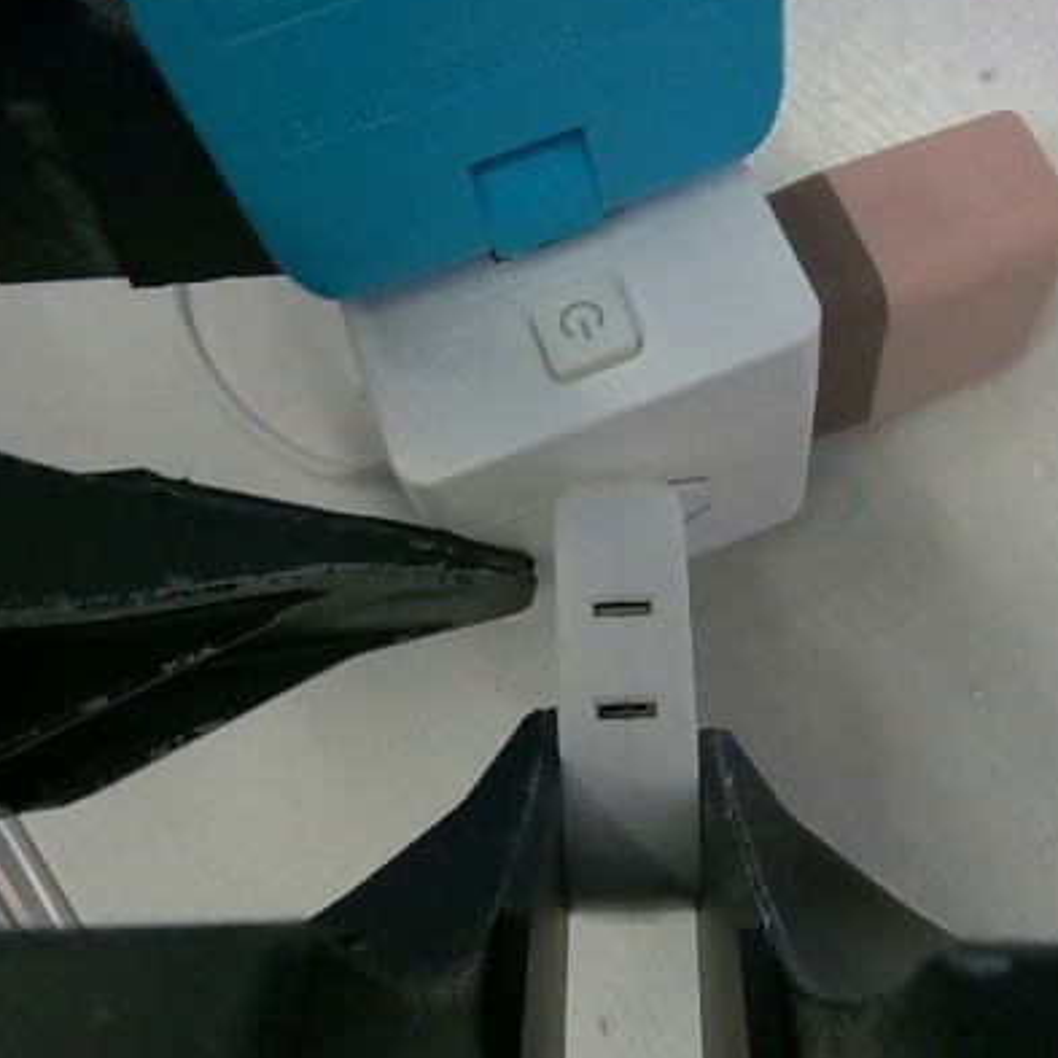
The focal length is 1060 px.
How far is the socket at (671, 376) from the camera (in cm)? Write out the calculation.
Actual span ≈ 5.7 cm
Endpoints: (397, 473), (821, 324)
Apparent span = √((821 − 397)² + (473 − 324)²) = 449 px
Depth = focal length × actual span ÷ apparent span = 1060 × 5.7 ÷ 449 = 13.5 cm
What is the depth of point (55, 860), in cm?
28.8
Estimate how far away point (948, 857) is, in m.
0.196
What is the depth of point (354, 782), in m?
0.249
